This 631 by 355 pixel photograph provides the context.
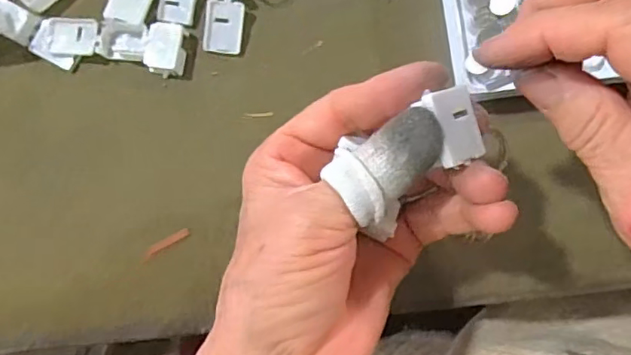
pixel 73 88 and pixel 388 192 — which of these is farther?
pixel 73 88

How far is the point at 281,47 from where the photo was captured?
29.4cm

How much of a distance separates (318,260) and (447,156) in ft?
0.187

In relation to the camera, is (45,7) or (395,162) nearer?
(395,162)

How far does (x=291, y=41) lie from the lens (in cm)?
29.4

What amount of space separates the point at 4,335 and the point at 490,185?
0.825ft

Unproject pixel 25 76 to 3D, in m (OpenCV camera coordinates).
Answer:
(-0.161, -0.057, 0.309)

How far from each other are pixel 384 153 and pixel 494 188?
0.130ft

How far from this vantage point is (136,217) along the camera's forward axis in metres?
0.294

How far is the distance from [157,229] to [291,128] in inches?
4.39

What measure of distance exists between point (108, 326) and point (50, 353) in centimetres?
57.3

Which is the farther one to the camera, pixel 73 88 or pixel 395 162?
pixel 73 88

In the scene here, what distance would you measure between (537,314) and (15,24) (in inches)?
13.33

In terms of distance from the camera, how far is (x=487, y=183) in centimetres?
19.1

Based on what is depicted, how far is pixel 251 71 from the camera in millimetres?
294

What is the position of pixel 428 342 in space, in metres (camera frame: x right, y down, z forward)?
(0.062, 0.091, 0.315)

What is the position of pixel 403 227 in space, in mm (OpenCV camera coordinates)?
(36, 20, 230)

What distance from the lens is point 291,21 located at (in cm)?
29.6

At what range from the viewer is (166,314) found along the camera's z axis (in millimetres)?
288

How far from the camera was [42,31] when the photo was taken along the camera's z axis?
301 mm

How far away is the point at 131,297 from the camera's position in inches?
11.46
